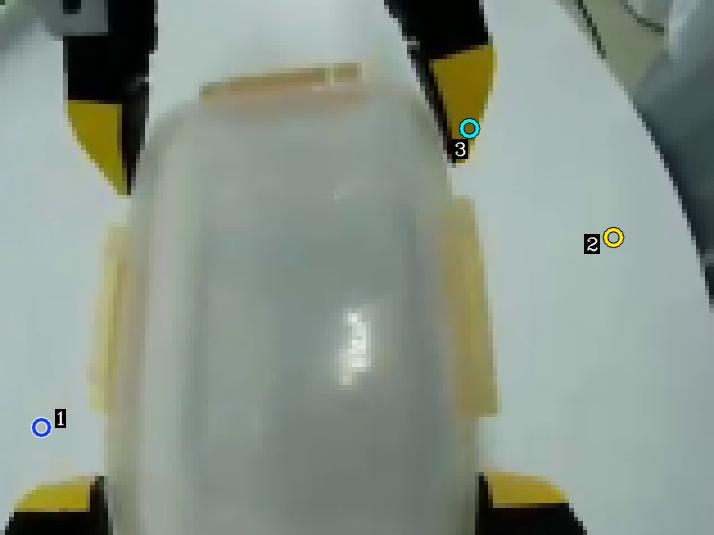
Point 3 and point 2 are 130 mm apart.
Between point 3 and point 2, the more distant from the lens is point 2.
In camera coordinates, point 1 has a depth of 155 mm.
